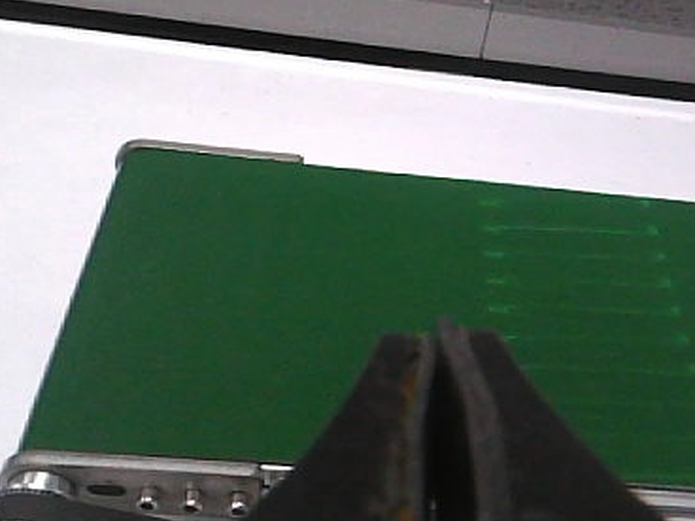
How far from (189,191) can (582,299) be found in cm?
17.2

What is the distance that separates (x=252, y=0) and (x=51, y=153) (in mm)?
156

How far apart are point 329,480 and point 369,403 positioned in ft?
0.050

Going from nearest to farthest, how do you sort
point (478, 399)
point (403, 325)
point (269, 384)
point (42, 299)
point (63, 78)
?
point (478, 399) < point (269, 384) < point (403, 325) < point (42, 299) < point (63, 78)

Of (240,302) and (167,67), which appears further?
(167,67)

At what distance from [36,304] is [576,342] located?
24.5cm

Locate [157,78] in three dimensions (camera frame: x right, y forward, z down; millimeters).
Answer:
(-114, 567, -110)

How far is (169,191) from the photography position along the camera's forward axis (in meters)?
0.403

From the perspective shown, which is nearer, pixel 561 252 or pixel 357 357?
pixel 357 357

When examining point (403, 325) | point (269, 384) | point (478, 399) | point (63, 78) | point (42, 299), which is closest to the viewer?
point (478, 399)

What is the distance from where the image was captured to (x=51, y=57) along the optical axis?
57.0 cm

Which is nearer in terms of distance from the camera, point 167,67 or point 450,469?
point 450,469

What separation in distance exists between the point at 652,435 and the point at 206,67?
1.188ft

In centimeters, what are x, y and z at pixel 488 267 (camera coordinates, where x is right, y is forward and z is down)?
(5.9, 38.8, 0.3)

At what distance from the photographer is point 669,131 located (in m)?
0.578

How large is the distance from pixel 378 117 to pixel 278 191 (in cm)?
16.9

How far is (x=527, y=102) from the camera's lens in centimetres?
58.5

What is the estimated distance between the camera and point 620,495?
0.073 m

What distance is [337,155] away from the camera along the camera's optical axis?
53.6 centimetres

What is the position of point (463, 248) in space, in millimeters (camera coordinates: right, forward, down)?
(50, 395, -5)

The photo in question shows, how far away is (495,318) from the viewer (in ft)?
1.216

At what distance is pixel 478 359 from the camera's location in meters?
0.103

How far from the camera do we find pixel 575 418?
1.118 feet
